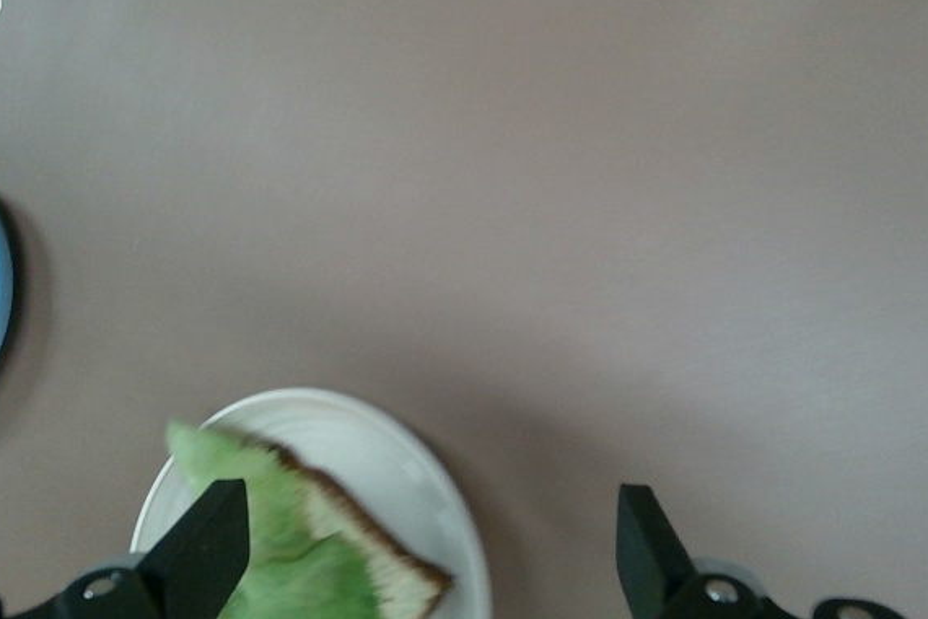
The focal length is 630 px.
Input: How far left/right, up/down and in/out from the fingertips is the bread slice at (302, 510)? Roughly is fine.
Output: 8 cm to the left / 8 cm down / 15 cm forward
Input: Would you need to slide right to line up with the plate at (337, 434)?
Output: No
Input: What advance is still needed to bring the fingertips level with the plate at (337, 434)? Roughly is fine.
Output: ~16 cm
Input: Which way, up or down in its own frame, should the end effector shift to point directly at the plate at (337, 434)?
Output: Down
